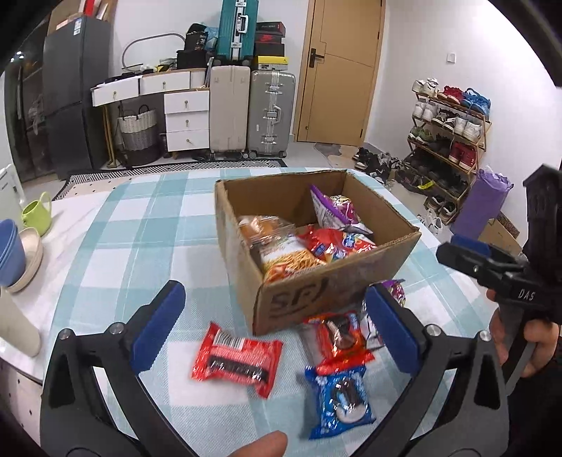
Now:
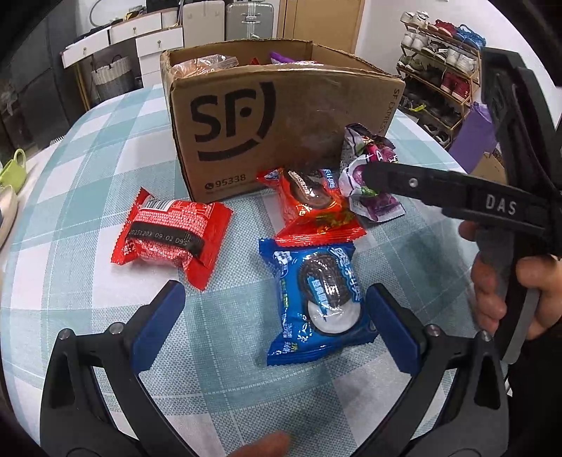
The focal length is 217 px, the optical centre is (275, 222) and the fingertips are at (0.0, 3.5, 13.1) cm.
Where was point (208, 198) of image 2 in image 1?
[266, 333]
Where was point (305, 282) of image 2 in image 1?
[335, 395]
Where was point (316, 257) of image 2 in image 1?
[343, 381]
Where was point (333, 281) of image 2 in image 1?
[351, 393]
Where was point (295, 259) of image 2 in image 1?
[330, 382]
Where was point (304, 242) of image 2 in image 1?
[334, 370]
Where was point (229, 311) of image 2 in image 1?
[283, 410]
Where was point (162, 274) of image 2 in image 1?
[234, 386]
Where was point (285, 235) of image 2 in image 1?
[322, 365]
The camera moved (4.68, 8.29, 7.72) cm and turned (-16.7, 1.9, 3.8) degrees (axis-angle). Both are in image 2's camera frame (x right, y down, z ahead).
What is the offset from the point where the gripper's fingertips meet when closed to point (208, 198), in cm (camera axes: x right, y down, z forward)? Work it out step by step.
Match in image 1: (266, 333)
Lens distortion: too large to triangulate
Estimated depth ~ 18.9 cm
Right of the camera ~ -6.0 cm
Down from the camera ~ -2.1 cm
From the fingertips = (right, down, depth) - fingertips = (-6.0, -2.1, 18.9) - (0.0, 3.5, 13.1) = (-6.0, -5.6, 5.8) cm
Between the fingers? no
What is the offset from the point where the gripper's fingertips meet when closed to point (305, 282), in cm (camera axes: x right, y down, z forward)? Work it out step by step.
Match in image 1: (335, 395)
Lens distortion: too large to triangulate
Estimated depth ~ 13.1 cm
Right of the camera ~ 1.9 cm
Down from the camera ~ 3.8 cm
From the fingertips = (right, down, depth) - fingertips = (1.9, 3.8, 13.1) - (0.0, 3.5, 13.1) = (1.9, 0.3, 0.0) cm
Between the fingers? yes
